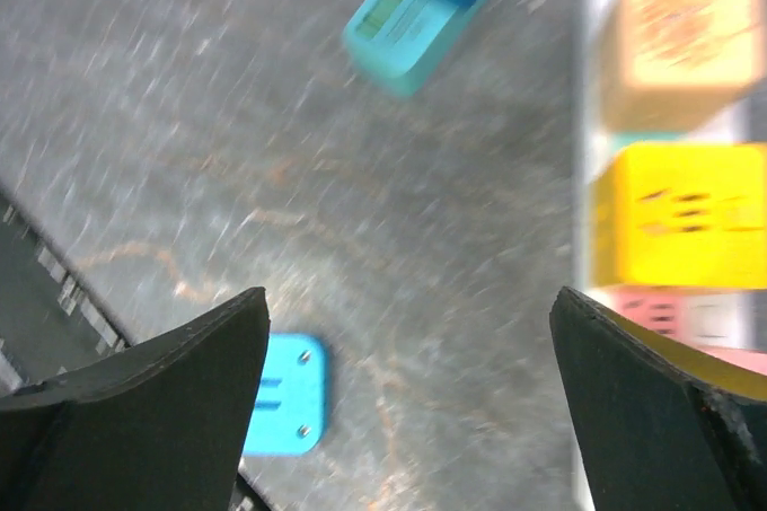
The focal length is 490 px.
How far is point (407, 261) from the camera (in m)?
0.291
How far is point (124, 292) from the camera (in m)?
0.304
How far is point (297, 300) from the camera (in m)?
0.294
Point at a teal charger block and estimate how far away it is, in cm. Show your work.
Location: (289, 415)
Edge pixels: (280, 455), (308, 335)
Size in pixels = sqrt((308 - 280)**2 + (455 - 335)**2) = 123 px
True size ~ 6.6 cm
Depth = focal length * true size / size in pixels = 490 * 6.6 / 123 = 26.3 cm
